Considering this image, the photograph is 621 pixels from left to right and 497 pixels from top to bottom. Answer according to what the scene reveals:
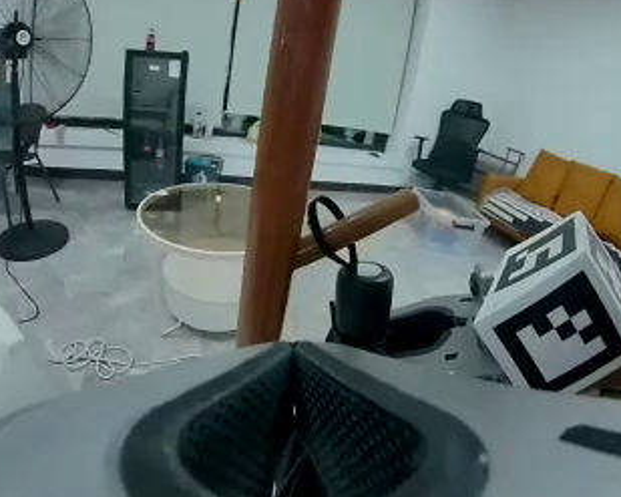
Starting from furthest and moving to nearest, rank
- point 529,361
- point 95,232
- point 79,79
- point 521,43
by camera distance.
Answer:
point 521,43
point 95,232
point 79,79
point 529,361

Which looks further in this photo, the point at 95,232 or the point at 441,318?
the point at 95,232

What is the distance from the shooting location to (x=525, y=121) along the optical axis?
101.83 inches

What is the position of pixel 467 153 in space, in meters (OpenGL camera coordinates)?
(1.605, 0.910, -2.797)

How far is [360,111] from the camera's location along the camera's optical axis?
2.817 m

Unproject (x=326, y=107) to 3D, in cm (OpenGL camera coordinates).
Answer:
(16.8, 134.3, -269.2)

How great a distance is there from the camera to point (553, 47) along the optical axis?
6.914ft

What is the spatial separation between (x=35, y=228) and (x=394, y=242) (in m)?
2.325

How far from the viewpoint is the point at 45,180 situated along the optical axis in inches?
76.88

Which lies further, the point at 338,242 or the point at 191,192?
the point at 191,192

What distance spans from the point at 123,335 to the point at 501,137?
3.661 metres

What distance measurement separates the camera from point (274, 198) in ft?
0.506

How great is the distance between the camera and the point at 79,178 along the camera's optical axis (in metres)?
2.109

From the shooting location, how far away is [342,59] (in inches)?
97.59

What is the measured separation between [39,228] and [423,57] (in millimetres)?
3399

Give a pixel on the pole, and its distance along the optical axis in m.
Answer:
(300, 67), 0.123 m

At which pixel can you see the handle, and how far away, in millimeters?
(360, 292), 208 millimeters

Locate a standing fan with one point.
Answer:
[9, 47]

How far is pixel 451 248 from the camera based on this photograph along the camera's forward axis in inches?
85.97

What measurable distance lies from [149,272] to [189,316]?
1.524 ft
